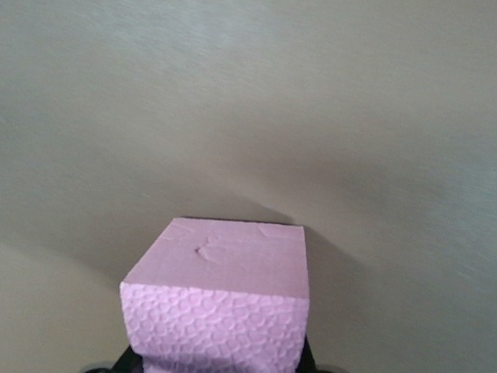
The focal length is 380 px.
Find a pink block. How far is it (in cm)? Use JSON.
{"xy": [216, 294], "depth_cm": 11.5}
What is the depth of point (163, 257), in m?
0.136
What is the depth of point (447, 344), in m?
0.184
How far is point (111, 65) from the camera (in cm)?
16.6
